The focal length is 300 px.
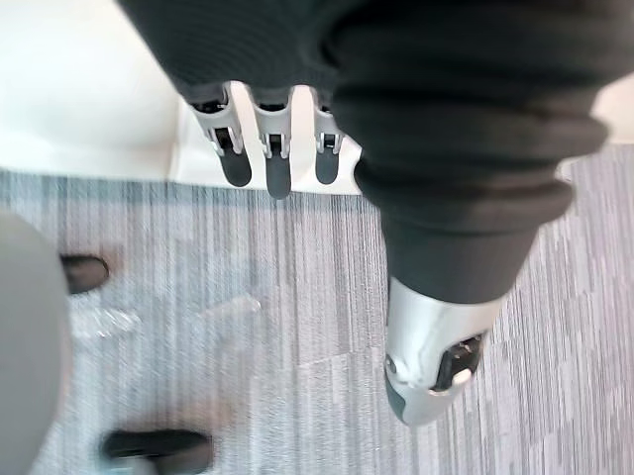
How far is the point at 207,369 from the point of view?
0.57 metres

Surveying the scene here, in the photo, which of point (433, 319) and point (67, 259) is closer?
point (433, 319)

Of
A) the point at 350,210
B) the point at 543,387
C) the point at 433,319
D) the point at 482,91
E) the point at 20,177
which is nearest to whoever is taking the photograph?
the point at 482,91

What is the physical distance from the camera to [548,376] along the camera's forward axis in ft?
3.93

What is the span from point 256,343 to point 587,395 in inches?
64.07

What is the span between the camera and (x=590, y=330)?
143.8cm

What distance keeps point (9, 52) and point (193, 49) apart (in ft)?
0.75

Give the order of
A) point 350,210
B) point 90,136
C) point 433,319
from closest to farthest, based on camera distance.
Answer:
point 433,319
point 90,136
point 350,210

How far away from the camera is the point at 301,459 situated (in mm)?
647

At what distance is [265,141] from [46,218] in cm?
51.9

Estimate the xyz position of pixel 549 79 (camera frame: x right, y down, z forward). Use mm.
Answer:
(33, -24, 44)

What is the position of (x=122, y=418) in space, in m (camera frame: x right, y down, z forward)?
(-0.342, 0.293, 0.507)

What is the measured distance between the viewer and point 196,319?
1.873 feet

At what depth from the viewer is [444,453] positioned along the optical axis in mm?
864

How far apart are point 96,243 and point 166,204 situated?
0.13 m

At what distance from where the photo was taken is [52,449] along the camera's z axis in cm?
45.8

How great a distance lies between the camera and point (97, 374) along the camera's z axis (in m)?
0.50

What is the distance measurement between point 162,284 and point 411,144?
59.4cm

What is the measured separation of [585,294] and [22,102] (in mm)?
1930

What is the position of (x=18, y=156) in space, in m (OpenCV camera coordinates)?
(-0.328, -0.093, 0.320)

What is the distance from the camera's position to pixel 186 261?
1.869ft

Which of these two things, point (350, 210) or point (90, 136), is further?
point (350, 210)

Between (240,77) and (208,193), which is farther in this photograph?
(208,193)
